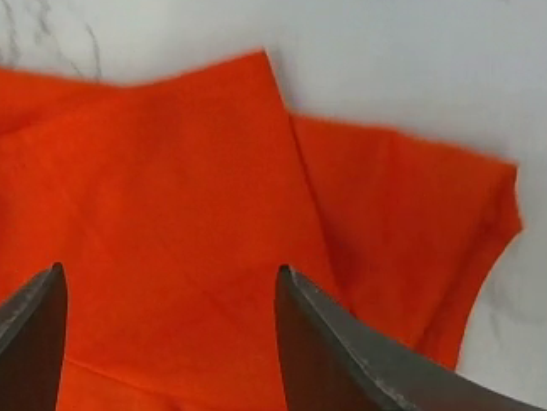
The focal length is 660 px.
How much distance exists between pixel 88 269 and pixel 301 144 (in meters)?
0.094

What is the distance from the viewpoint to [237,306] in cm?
24.2

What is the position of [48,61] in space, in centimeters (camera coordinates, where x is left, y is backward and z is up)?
(9.5, -26.7, 6.1)

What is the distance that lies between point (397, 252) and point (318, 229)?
29 mm

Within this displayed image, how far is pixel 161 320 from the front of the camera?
0.792ft

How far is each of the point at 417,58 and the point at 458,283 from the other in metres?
0.084

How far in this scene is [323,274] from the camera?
0.790ft

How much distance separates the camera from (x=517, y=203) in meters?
0.251

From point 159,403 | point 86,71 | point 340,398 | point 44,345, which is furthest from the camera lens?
point 86,71

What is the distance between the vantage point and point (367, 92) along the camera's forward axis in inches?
10.12

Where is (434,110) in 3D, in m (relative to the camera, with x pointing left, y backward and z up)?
(-0.059, -0.255, 0.035)

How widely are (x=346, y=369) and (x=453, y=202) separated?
15.8 cm

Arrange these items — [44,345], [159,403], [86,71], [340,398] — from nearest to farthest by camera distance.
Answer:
[340,398]
[44,345]
[159,403]
[86,71]

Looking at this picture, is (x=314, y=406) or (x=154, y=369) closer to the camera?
(x=314, y=406)

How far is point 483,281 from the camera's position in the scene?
0.814ft

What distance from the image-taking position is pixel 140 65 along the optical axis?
0.264 m

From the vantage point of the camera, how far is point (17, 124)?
261mm

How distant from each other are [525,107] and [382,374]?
0.618ft

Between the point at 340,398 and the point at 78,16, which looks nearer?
the point at 340,398

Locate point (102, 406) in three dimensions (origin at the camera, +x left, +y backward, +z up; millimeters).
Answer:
(64, -240, -75)

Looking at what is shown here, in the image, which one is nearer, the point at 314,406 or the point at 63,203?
the point at 314,406

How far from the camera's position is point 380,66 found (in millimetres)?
257

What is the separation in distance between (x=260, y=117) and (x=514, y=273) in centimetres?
10.6
